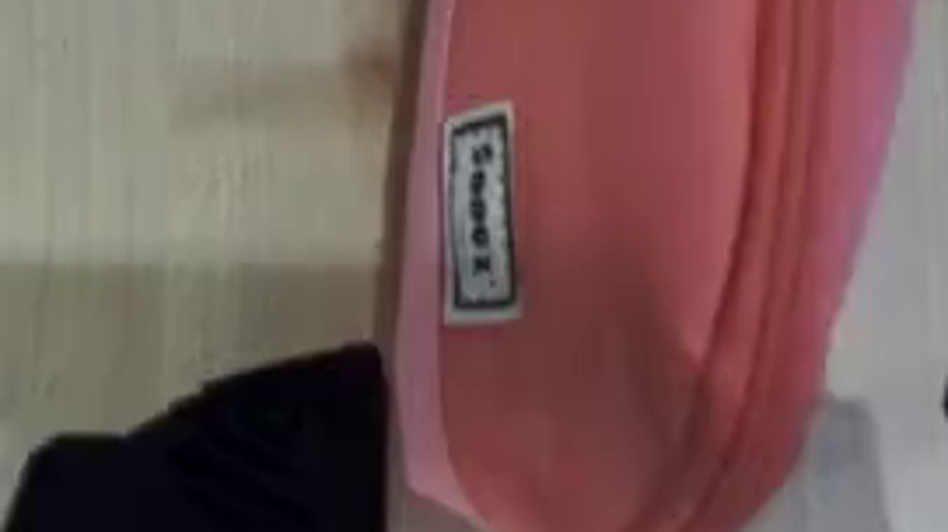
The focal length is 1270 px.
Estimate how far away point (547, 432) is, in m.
0.208
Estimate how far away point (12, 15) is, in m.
0.250
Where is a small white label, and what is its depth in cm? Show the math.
Pixel: (477, 211)
Edge pixels: (482, 106), (482, 320)
Apparent size = 320 - 106 = 214 px
Actual size ~ 3.7 cm
Depth = focal length * actual size / apparent size = 1270 * 3.7 / 214 = 22.0 cm
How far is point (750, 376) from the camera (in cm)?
18.5
